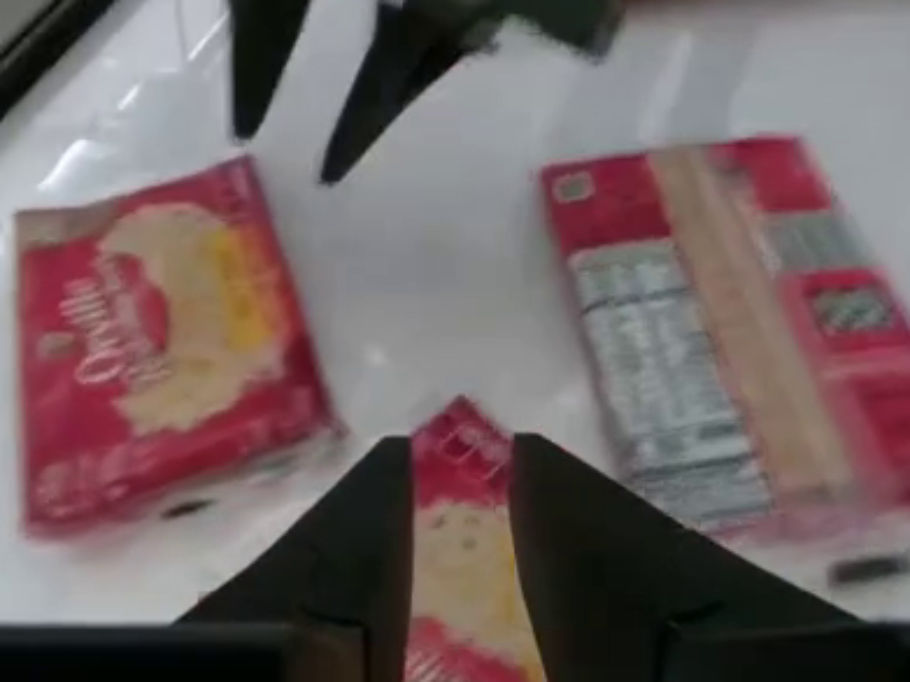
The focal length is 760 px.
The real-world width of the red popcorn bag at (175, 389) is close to 11 centimeters.
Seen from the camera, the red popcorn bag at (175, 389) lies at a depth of 27 centimeters.
